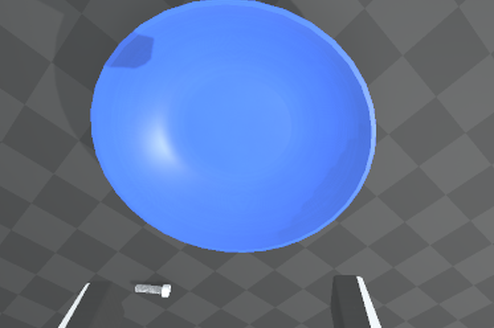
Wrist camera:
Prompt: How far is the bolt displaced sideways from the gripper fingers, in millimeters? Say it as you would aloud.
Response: one hundred three millimetres left

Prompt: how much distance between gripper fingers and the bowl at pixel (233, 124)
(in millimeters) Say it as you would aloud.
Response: one hundred fifty-one millimetres

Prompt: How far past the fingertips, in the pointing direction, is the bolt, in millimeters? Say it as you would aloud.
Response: one hundred forty-seven millimetres

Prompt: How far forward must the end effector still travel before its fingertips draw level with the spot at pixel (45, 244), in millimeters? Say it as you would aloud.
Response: one hundred fifty-four millimetres

